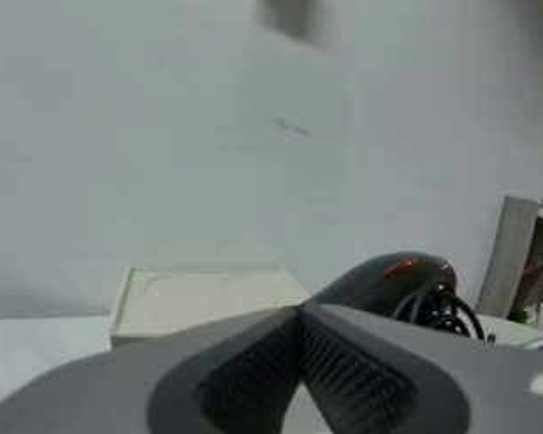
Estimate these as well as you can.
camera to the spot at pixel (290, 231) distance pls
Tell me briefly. Approximately 17.5 inches.
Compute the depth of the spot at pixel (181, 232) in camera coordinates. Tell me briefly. Approximately 14.8 inches.
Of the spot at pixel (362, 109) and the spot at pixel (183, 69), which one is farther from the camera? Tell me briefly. The spot at pixel (362, 109).
